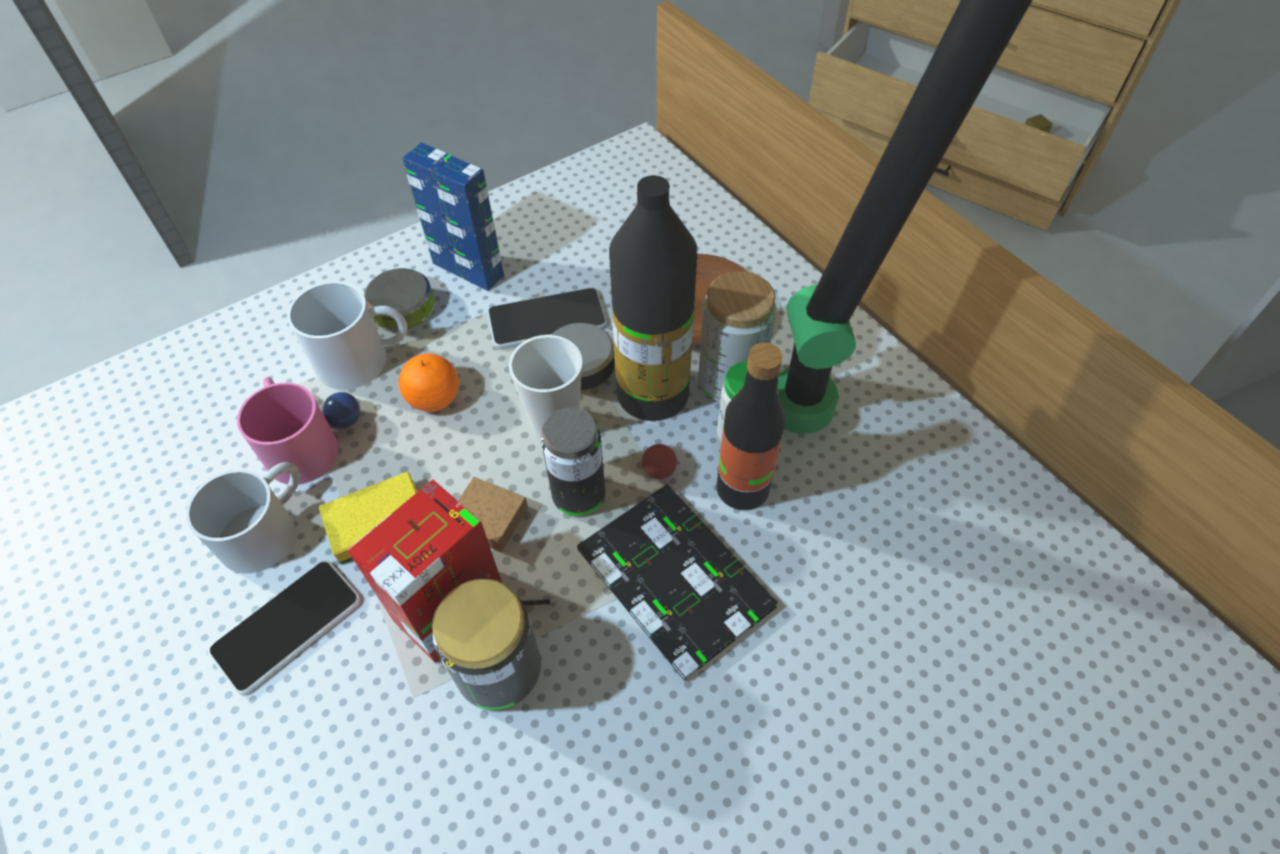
Say how far the box at [423, 559] is from the surface at [688, 118]. 84 centimetres
Depth of the mug at [348, 347] from the viewer? 99 centimetres
Next: the box at [423, 559] or the jar at [733, 325], which is closer to the camera? the box
Could you estimate how far the phone at [544, 316] is from the camera? 109 centimetres
